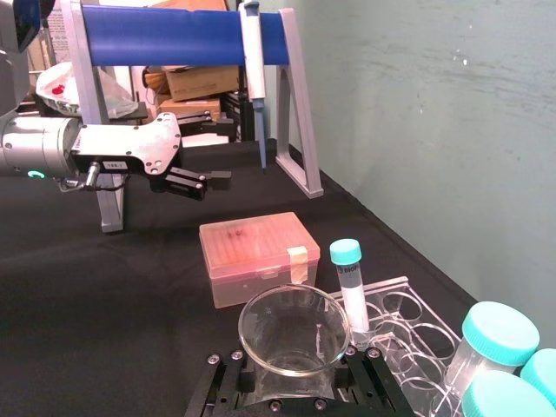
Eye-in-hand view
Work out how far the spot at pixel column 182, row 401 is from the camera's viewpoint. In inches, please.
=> ~10.6 inches
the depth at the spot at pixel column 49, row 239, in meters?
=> ~0.451 meters
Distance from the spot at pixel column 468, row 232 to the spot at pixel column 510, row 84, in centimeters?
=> ~28.3 centimeters
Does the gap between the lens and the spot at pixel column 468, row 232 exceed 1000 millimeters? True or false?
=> False
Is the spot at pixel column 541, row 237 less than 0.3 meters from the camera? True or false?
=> False
